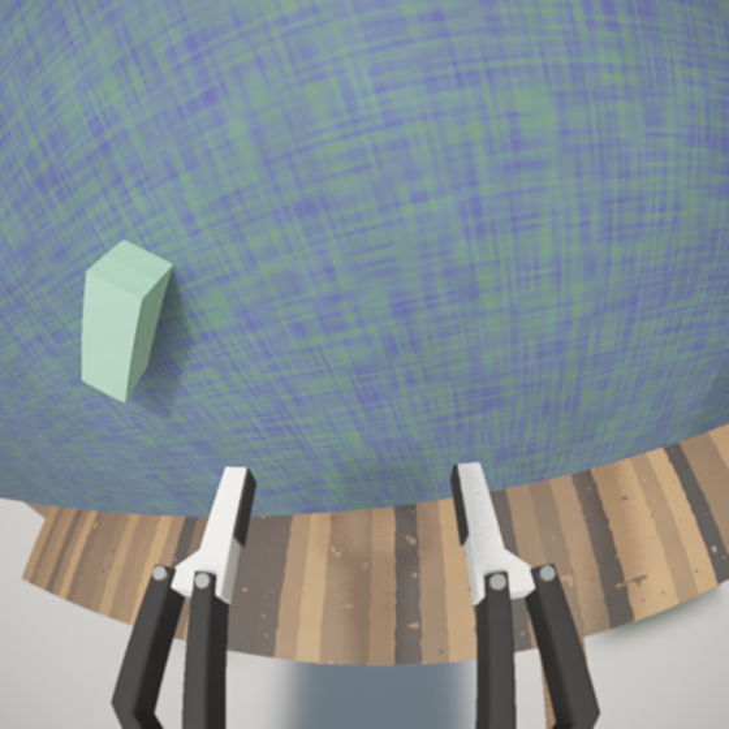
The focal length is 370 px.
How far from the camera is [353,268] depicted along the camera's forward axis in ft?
0.55

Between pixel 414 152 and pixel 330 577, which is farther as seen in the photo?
pixel 330 577

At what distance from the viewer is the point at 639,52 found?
86 mm

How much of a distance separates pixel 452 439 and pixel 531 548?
0.37 meters

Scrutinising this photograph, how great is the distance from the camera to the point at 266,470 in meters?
0.28

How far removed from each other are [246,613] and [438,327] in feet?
1.93

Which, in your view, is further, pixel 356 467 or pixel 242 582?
pixel 242 582

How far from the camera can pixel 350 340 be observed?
0.638 feet

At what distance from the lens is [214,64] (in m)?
0.10

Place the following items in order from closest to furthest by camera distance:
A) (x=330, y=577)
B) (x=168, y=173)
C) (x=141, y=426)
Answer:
(x=168, y=173), (x=141, y=426), (x=330, y=577)

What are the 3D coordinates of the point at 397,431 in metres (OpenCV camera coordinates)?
(0.022, 0.044, 0.243)

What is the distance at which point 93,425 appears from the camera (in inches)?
10.28

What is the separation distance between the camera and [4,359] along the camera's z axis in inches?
8.46

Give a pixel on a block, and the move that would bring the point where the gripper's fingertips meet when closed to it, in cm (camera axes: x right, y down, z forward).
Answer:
(121, 316), offset (-10.7, -6.0, 2.3)

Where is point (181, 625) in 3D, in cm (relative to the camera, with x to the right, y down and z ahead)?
(-33.0, 47.2, 50.4)

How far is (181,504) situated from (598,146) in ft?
1.44

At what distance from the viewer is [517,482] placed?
28.7cm

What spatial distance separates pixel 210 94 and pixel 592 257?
0.613 ft
